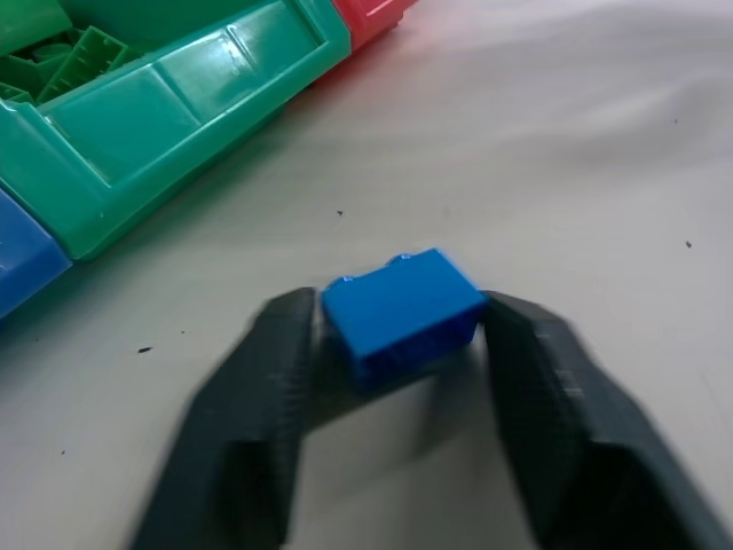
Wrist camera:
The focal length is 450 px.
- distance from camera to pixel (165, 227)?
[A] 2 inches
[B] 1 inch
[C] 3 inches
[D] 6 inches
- D
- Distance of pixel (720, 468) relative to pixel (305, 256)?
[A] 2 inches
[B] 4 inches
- B
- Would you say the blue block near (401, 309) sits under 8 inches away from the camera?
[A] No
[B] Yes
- B
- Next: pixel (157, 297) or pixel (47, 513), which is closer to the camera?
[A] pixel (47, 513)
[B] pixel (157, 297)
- A
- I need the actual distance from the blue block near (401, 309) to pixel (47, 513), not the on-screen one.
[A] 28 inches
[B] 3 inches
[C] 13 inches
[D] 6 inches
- B
